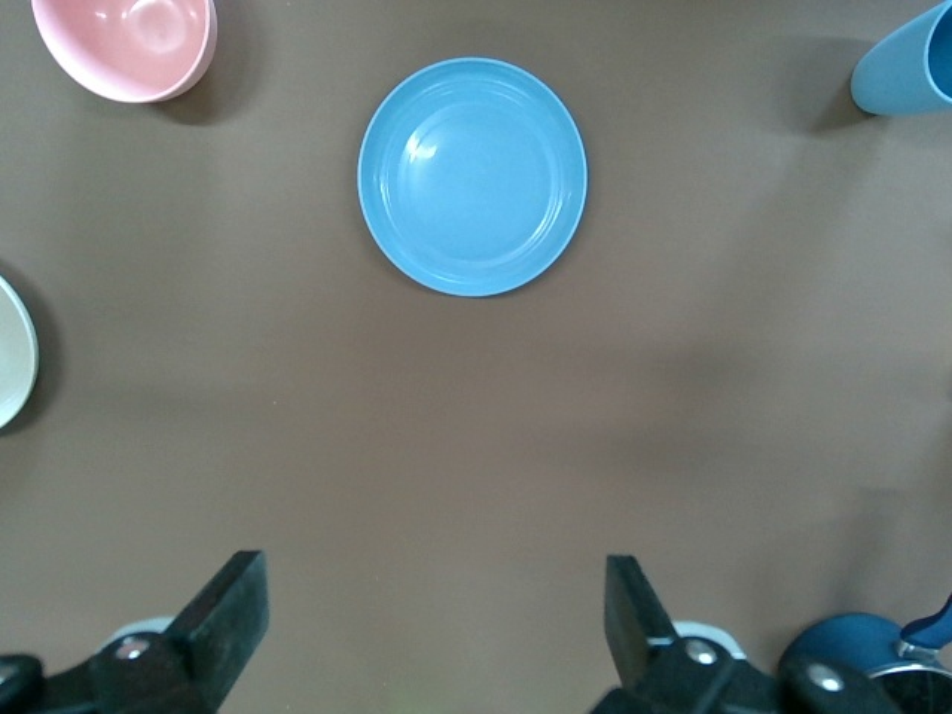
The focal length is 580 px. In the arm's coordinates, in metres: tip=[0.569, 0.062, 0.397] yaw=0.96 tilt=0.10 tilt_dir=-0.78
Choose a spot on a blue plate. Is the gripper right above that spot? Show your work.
Blue plate: pixel (473, 174)
Where the gripper would land: (471, 332)
Offset right in the picture ≈ 0.005 m
Offset up in the picture ≈ 0.145 m
Picture right, in the arm's axes = (cos(yaw), sin(yaw)) = (cos(0.96), sin(0.96)) = (0.574, 0.819)
Picture up, in the arm's axes = (-sin(yaw), cos(yaw)) = (-0.819, 0.574)
Move = offset right · picture right + offset up · picture up = 0.005 · (0.574, 0.819) + 0.145 · (-0.819, 0.574) = (-0.116, 0.087) m
New position = tip + move = (0.569, 0.062) + (-0.116, 0.087) = (0.453, 0.149) m
Length of the move = √((-0.116)² + 0.087²) = 0.145 m
Lined up (within 0.02 m)? 0.145 ≥ 0.02, so no
